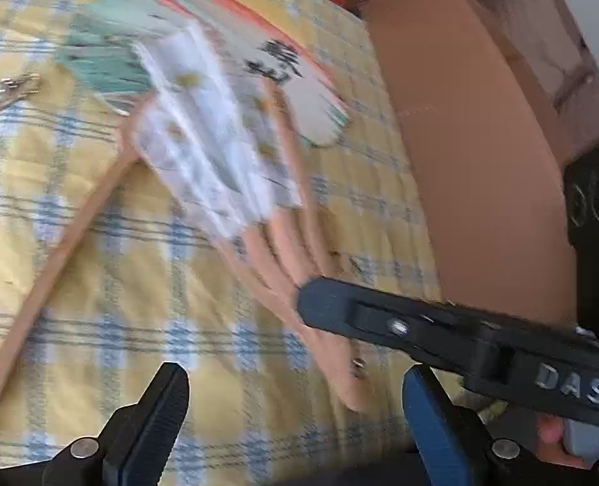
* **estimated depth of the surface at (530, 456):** 68 mm
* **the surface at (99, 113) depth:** 167 mm
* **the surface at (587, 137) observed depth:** 1371 mm
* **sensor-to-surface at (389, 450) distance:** 193 mm
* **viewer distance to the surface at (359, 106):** 312 mm
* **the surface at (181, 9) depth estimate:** 219 mm
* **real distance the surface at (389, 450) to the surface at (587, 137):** 1811 mm
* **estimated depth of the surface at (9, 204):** 128 mm
